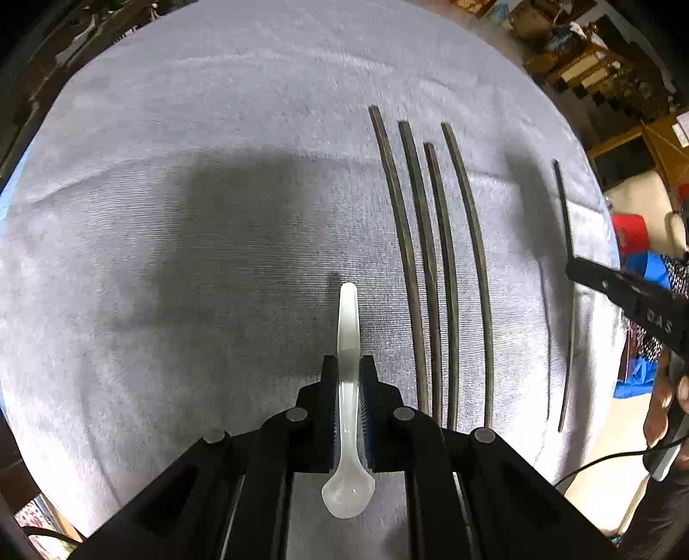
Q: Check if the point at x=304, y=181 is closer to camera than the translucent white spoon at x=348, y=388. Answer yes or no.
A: No
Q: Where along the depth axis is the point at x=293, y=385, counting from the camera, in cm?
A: 17.7 centimeters
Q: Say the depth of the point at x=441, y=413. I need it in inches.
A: 7.3 inches
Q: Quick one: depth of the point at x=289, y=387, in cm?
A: 17.6 centimeters
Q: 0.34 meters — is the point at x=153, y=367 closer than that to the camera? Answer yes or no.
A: Yes
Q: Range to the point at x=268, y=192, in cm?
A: 18.2 centimeters
